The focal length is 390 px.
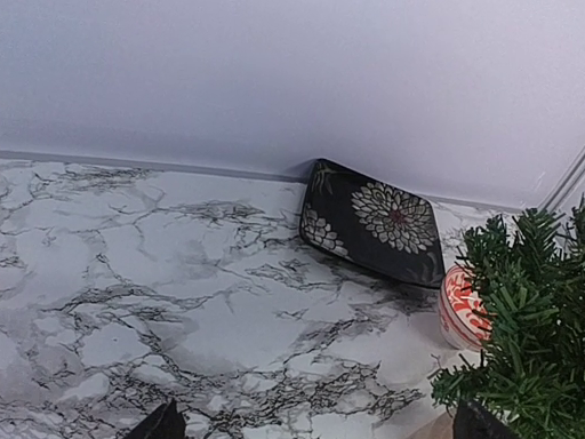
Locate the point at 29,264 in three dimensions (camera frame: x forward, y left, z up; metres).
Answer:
(0.305, 0.249, -0.041)

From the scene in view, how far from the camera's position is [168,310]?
328 millimetres

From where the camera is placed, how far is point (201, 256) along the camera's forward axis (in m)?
0.39

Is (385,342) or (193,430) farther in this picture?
(385,342)

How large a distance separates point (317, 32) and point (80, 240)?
1.162 feet

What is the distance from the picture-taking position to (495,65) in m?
0.51

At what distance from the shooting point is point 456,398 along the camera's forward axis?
17.0 centimetres

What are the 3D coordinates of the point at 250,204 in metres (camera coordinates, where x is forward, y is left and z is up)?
(0.473, 0.051, 0.019)

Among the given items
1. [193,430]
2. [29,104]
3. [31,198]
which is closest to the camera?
[193,430]

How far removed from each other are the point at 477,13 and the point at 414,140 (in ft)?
0.73

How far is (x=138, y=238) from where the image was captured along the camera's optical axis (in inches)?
14.85

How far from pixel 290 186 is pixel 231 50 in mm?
199

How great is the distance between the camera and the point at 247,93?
0.47 m

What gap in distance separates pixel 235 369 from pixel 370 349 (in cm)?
13.9

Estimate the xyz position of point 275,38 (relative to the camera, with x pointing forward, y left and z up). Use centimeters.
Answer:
(42.4, 2.2, 21.5)

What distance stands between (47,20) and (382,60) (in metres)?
0.42

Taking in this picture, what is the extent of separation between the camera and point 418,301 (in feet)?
1.44

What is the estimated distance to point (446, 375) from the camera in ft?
0.59

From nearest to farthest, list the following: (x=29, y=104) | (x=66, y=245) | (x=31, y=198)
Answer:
(x=66, y=245) < (x=31, y=198) < (x=29, y=104)

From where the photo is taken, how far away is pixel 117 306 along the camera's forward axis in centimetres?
31.2

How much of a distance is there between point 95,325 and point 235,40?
0.34 metres

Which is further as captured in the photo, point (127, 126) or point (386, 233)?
point (386, 233)
